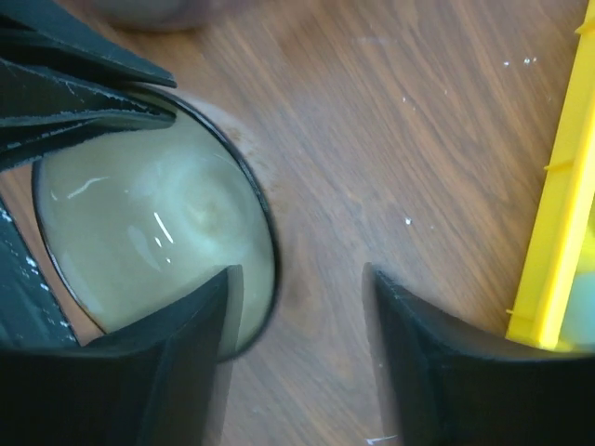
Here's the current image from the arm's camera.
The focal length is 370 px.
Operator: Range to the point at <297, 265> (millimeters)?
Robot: 305 mm
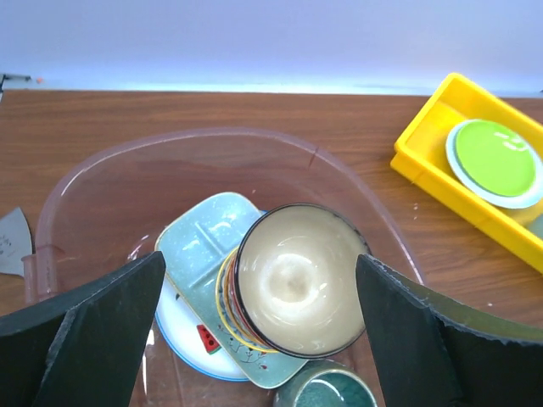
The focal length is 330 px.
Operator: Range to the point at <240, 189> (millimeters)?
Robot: 438 mm
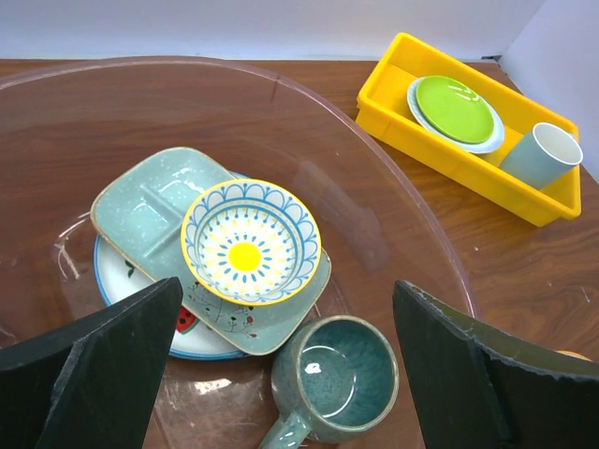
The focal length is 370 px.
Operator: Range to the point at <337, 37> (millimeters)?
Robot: 663 mm
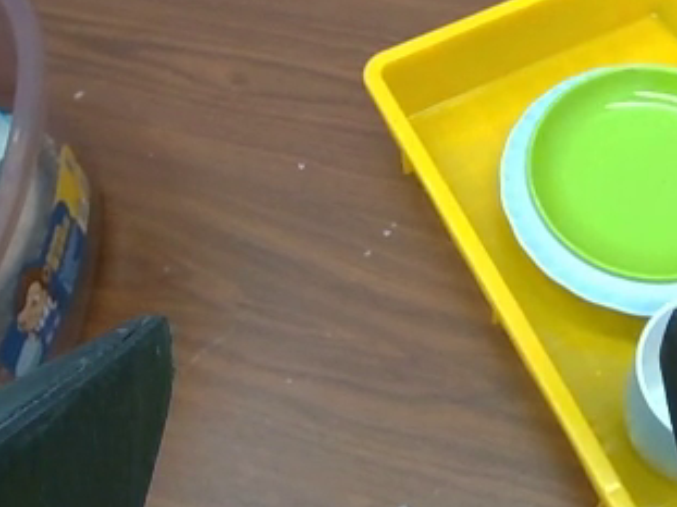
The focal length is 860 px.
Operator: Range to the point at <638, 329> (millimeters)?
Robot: 509 mm
